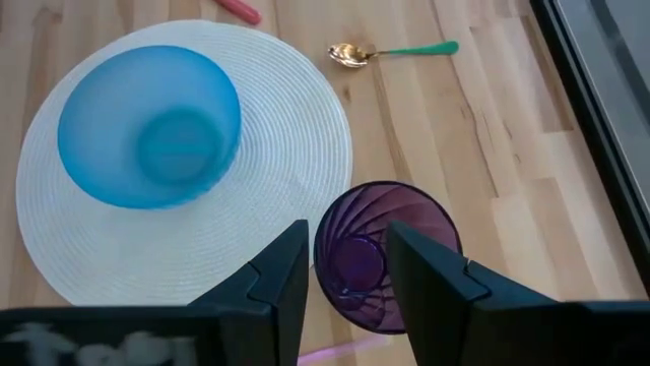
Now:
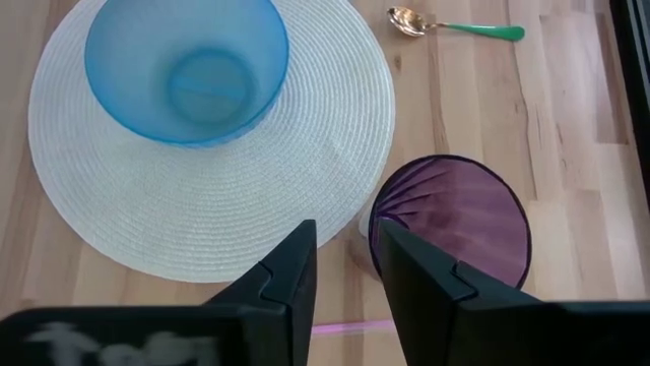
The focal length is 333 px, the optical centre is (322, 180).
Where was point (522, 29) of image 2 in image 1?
[456, 43]
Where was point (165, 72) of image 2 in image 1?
[135, 142]
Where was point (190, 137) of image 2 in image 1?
[165, 197]
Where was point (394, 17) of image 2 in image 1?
[334, 54]
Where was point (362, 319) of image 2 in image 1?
[351, 339]
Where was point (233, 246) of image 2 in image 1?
hidden
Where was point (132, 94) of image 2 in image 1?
[106, 167]
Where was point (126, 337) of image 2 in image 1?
on the gripper
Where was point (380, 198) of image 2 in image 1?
moved
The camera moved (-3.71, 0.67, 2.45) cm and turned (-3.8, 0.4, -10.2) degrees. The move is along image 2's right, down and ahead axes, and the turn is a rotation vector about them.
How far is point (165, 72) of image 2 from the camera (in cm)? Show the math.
Match in image 1: (135, 142)
Lens distortion: small
Corrected for the turn = (135, 142) rotated by (3.8, -0.4, 10.2) degrees = (141, 86)
Shift in x = 141 - 165 = -24 px
Pixels from centre = 141 - 322 = -181 px
Depth = (focal length * move right - pixels from centre * move ahead) / shift = (333 * (-3.71) - (-181) * 2.45) / (-24) = (-1235.43 - (-443.45)) / (-24) = -791.98 / (-24) = 33.0 cm
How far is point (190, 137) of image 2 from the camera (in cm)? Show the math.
Match in image 1: (165, 197)
Lens distortion: small
Corrected for the turn = (165, 197) rotated by (3.8, -0.4, 10.2) degrees = (163, 147)
Shift in x = 163 - 190 = -27 px
Pixels from centre = 163 - 322 = -159 px
Depth = (focal length * move right - pixels from centre * move ahead) / shift = (333 * (-3.71) - (-159) * 2.45) / (-27) = (-1235.43 - (-389.55)) / (-27) = -845.88 / (-27) = 31.3 cm
